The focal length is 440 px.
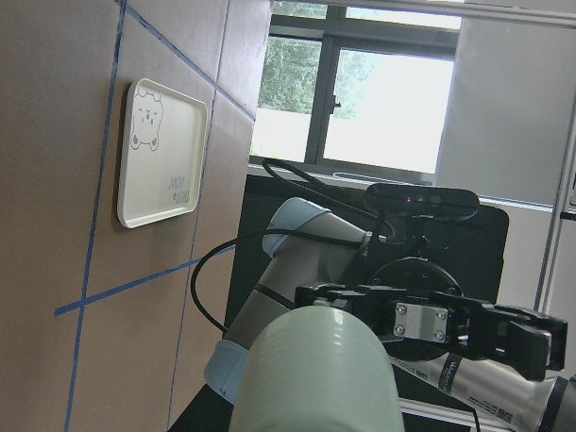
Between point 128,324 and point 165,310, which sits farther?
point 165,310

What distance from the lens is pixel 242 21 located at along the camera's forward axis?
107.2 centimetres

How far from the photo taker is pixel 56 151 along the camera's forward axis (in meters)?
0.484

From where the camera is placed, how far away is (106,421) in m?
0.700

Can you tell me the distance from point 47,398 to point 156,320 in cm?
30.6

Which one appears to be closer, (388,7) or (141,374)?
(141,374)

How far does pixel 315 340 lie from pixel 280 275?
25.2 centimetres

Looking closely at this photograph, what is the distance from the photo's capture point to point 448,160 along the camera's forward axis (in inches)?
98.45

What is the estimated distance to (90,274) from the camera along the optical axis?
23.30 inches

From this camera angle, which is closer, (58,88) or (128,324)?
(58,88)

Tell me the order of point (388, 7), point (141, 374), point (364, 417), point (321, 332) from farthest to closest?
point (388, 7) > point (141, 374) > point (321, 332) > point (364, 417)

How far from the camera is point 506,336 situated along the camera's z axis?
0.221m

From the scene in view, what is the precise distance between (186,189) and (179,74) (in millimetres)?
227

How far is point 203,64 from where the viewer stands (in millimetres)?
870

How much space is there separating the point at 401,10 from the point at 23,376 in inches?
51.78

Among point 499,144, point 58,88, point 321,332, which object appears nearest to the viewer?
point 321,332

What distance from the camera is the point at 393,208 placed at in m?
0.332

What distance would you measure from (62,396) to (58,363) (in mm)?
55

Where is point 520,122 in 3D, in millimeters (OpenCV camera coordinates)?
(1279, -517, 2430)

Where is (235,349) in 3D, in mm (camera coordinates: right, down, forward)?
(-47, 119, 389)

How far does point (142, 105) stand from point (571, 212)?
3.967ft

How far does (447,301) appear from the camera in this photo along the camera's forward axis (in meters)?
0.252

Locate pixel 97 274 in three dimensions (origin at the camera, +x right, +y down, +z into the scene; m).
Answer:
(-0.266, 0.083, 0.610)
